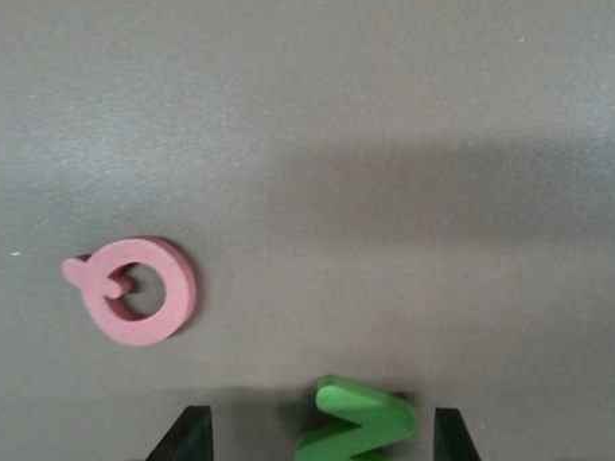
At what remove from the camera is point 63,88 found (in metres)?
0.160

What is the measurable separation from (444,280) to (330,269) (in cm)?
3.5

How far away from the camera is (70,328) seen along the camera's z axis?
169 millimetres

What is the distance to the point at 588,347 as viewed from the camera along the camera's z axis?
0.154 meters

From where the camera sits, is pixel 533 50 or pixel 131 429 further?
pixel 131 429

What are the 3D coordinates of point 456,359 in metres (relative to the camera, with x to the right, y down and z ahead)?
(0.047, 0.040, 0.158)

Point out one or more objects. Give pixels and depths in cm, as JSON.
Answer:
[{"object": "pink letter", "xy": [133, 289], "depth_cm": 16.5}, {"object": "green letter", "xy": [357, 434], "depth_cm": 15.6}]

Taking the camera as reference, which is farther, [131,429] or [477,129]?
[131,429]

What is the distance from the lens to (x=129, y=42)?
157mm

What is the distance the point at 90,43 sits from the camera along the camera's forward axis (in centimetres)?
15.8

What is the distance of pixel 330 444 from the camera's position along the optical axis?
0.157 m

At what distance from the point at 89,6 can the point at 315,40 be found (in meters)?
0.065

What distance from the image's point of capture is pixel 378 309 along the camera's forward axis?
15.9cm

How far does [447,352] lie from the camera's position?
15.8 cm

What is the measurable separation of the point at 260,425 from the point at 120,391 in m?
0.046

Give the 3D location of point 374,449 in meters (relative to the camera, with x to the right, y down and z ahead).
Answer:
(0.022, 0.071, 0.164)

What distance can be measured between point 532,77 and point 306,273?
0.088 meters
